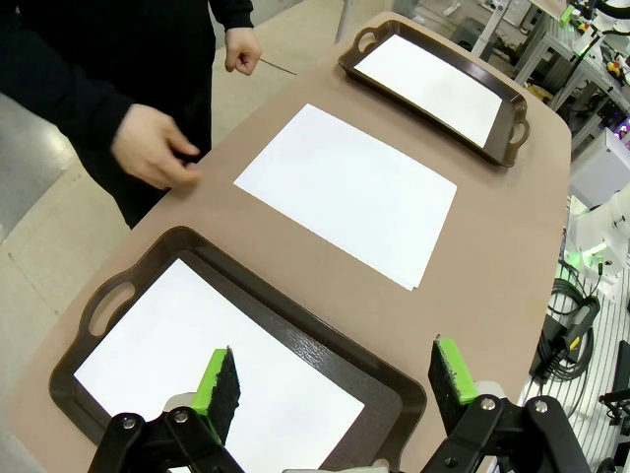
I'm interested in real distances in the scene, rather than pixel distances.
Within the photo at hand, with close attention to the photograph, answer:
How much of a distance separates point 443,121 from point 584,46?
1879mm

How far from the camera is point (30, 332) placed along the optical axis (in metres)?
1.11

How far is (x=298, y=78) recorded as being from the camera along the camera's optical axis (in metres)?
0.62

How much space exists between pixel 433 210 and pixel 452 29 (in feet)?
8.89

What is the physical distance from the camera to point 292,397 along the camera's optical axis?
1.278 feet

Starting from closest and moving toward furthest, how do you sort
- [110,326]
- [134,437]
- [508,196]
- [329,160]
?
[134,437]
[110,326]
[329,160]
[508,196]

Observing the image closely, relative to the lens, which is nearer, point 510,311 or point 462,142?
point 510,311

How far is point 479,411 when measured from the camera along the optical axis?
0.283 ft

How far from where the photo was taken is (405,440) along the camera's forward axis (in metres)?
0.37

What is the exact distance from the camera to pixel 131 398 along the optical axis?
1.159 feet

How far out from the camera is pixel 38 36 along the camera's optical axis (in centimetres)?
30.6

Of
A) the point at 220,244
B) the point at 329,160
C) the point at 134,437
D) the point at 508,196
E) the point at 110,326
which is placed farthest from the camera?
the point at 508,196

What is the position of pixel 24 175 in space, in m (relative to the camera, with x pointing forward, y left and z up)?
(1.383, 1.497, 0.331)

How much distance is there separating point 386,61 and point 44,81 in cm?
63.5

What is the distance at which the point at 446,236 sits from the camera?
20.65 inches

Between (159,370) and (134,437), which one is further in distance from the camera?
(159,370)

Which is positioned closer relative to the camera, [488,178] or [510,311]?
[510,311]

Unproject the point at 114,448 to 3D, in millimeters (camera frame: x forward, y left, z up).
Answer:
(77, 56, -59)

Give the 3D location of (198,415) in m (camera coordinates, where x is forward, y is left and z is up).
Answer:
(0.097, 0.035, -0.054)

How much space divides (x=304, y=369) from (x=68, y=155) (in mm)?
1739

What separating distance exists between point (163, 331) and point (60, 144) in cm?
170.7

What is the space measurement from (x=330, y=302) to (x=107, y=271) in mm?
300

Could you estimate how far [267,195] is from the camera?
1.650ft
